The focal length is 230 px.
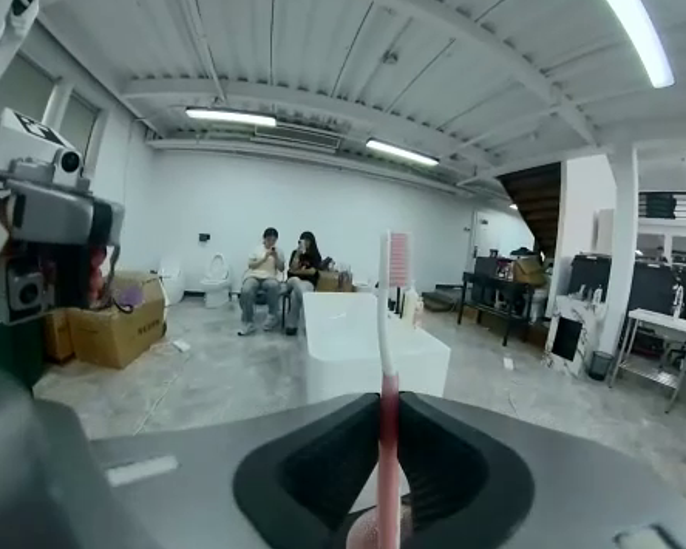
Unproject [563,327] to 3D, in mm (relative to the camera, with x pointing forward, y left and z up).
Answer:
(1752, -2285, -554)

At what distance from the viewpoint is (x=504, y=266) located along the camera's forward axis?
320.3cm

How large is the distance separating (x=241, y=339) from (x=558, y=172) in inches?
200.16

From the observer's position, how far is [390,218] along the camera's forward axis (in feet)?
15.225

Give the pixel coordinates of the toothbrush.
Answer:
(388, 358)

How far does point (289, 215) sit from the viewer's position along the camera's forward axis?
4.297 metres

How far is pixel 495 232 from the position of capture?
194.93 inches

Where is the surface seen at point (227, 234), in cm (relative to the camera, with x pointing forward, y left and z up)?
(413.4, 207.9, 71.7)

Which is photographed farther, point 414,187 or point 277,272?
point 414,187

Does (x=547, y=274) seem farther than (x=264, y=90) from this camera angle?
Yes

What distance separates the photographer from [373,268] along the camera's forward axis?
4.681m

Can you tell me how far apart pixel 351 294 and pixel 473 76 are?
8.694 feet

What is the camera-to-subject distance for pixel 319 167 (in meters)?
4.280

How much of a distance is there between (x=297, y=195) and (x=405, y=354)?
3852mm

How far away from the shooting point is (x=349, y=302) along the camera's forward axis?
2257 mm

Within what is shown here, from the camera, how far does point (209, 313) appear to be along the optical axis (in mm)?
3251

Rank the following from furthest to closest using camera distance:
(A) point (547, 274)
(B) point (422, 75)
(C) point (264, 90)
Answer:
(A) point (547, 274)
(C) point (264, 90)
(B) point (422, 75)

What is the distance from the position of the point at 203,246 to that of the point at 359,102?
135.96 inches
